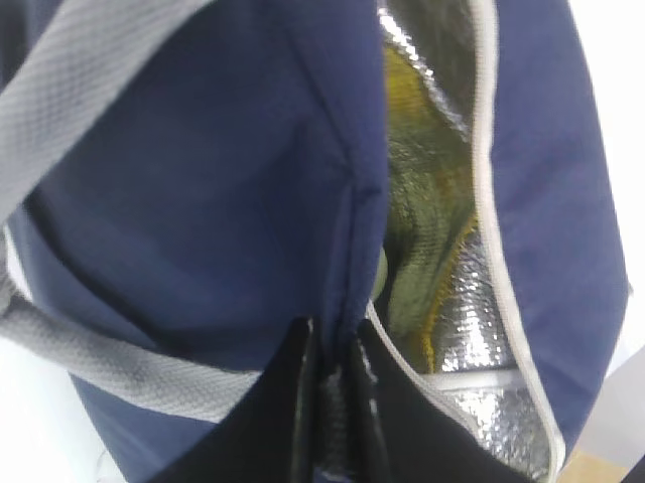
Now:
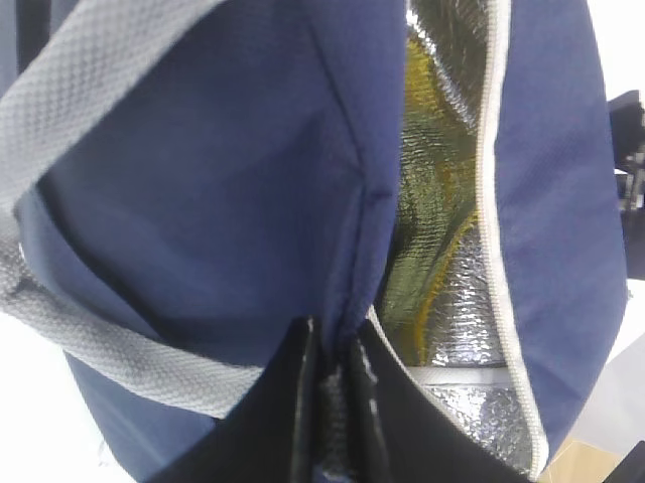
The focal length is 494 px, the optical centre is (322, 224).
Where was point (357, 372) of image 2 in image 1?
on the gripper
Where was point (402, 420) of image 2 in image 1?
on the gripper
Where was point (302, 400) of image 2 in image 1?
on the gripper
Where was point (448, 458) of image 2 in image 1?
on the gripper
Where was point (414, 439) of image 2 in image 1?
on the gripper
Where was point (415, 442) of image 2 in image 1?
on the gripper
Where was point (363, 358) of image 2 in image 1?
on the gripper
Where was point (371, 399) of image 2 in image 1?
on the gripper
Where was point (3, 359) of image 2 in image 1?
out of view
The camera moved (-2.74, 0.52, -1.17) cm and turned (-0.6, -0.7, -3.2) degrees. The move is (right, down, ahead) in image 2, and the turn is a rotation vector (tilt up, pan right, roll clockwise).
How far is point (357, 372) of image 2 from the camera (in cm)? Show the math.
In image 1: it moves with the camera, so can't triangulate
Estimated depth ≈ 9.2 cm
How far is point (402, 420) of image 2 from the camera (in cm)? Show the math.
In image 1: it moves with the camera, so can't triangulate
Estimated depth ≈ 7.6 cm
